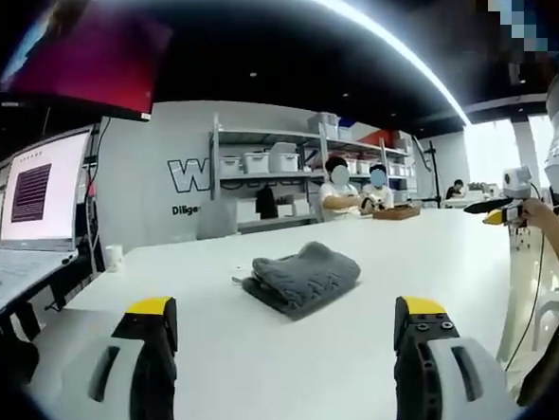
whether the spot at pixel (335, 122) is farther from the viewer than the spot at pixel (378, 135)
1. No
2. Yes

1. No

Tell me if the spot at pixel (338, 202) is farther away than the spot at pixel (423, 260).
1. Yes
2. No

1. Yes

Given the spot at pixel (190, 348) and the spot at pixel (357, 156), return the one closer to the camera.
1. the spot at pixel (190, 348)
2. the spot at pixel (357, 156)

1. the spot at pixel (190, 348)

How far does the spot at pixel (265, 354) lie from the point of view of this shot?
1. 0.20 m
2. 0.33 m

1. 0.20 m

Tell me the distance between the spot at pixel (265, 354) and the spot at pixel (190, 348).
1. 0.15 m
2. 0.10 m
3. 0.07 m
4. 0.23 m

2. 0.10 m

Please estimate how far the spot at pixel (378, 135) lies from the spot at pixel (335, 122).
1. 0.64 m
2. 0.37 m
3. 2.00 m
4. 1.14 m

3. 2.00 m

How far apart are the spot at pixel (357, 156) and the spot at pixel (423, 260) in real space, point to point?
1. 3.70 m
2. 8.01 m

1. 3.70 m

